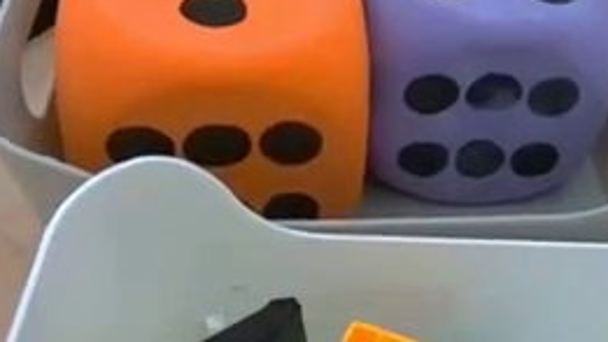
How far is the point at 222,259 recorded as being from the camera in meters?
0.193

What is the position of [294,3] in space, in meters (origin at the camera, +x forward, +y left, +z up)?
(0.208, 0.002, 0.045)

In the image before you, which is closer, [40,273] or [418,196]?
[40,273]

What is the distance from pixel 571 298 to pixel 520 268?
0.022 metres

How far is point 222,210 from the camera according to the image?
182mm

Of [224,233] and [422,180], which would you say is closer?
[224,233]

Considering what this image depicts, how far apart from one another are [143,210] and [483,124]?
109 millimetres

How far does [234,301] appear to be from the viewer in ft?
0.675

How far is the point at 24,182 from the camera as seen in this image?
0.611 feet

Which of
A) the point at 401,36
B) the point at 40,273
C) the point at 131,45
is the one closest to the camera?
the point at 40,273

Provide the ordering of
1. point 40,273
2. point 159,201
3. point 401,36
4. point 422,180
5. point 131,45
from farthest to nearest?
1. point 422,180
2. point 401,36
3. point 131,45
4. point 159,201
5. point 40,273

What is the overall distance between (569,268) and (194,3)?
0.120 metres

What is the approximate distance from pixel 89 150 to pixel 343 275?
0.071 metres

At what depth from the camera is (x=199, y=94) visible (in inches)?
7.69

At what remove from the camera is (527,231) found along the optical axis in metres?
0.192

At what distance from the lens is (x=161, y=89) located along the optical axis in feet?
0.639

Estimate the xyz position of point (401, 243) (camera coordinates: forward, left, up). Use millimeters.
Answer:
(187, -25, -18)

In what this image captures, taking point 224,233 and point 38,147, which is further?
point 38,147

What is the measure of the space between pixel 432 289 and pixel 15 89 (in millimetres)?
115

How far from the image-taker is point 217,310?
20.8 centimetres

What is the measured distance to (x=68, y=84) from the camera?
19.9cm

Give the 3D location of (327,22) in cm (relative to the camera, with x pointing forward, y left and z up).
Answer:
(20.5, -0.7, 4.0)

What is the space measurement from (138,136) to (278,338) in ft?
0.380
